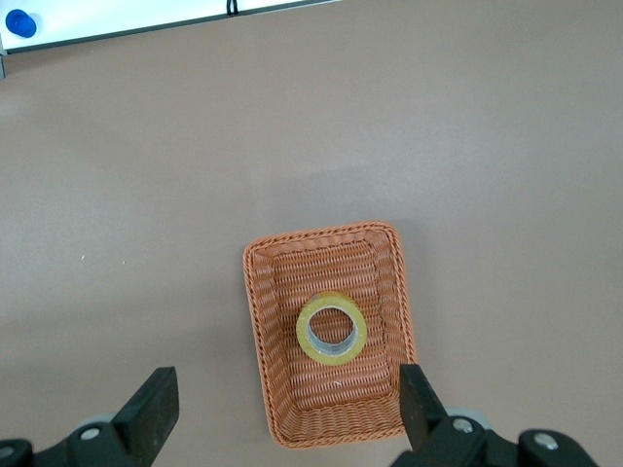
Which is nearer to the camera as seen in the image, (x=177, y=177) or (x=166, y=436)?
(x=166, y=436)

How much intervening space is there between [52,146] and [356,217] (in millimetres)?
531

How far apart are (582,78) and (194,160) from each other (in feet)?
2.101

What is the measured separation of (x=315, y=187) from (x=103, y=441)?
1.779 ft

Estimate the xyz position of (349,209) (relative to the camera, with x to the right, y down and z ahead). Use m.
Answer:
(0.059, -0.042, 0.622)

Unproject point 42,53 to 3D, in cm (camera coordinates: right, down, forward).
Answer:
(-45.9, -30.6, 63.1)

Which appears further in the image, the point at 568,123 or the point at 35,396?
the point at 35,396

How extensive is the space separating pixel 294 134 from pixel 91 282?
43.1 cm

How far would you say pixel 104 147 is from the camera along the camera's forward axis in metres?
0.631

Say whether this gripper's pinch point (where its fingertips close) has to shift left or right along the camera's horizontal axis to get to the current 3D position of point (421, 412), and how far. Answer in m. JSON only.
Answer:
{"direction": "right", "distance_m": 0.044}

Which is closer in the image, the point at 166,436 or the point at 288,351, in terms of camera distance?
the point at 166,436

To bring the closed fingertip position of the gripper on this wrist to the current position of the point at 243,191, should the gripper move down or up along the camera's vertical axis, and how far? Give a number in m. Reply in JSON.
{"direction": "up", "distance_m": 0.132}

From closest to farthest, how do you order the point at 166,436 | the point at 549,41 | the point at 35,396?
the point at 166,436
the point at 549,41
the point at 35,396

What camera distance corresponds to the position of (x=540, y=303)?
0.615m

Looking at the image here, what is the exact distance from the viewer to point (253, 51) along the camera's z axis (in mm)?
615

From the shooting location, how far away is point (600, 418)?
61.9 cm

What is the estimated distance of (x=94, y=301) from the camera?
0.645 metres

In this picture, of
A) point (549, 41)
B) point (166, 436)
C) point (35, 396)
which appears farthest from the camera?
point (35, 396)

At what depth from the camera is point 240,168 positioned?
2.046 ft

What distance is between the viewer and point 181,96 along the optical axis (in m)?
0.623

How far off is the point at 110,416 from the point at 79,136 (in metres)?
0.491

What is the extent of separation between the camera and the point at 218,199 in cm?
62.7

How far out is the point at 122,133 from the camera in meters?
0.629

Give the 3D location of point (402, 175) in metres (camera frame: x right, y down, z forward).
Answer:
(0.145, -0.097, 0.616)

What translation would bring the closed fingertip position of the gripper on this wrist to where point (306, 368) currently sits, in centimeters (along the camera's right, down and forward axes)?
(-0.2, 16.6, 47.3)

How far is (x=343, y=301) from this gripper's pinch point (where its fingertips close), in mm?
432

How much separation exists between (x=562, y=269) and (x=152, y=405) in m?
0.669
